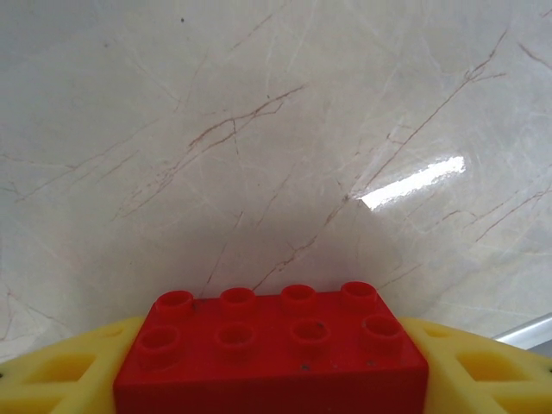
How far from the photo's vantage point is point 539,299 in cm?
10.6

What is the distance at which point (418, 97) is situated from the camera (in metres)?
0.09

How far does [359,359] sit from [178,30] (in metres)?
0.08

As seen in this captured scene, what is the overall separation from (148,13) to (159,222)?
0.05 m

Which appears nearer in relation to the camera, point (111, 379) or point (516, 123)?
point (111, 379)

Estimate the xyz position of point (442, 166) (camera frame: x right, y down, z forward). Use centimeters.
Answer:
(4.7, -1.1, 9.2)

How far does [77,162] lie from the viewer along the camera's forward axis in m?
0.08

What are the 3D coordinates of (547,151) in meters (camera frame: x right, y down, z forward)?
(0.077, -0.016, 0.093)

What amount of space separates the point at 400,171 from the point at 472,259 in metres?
0.04

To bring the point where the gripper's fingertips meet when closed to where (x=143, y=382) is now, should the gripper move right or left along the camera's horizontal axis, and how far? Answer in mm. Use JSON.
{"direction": "left", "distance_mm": 26}

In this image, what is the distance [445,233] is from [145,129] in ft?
0.28

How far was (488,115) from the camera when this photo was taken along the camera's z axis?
89 mm

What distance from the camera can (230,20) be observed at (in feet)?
0.26

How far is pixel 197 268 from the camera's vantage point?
9.3 cm

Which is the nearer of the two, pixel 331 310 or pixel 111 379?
pixel 111 379

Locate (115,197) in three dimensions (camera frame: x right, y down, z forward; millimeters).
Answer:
(-40, -3, 87)

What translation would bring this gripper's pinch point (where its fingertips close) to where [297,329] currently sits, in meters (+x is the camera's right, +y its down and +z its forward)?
(0.005, -0.007, -0.015)

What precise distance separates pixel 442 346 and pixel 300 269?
0.04 m

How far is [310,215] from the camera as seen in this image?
0.09 meters

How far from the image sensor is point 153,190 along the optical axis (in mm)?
87

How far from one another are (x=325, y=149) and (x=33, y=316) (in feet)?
0.30

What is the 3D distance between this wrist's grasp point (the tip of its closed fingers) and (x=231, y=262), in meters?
0.02

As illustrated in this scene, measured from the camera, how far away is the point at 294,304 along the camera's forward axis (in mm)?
86

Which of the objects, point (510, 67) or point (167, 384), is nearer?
point (167, 384)
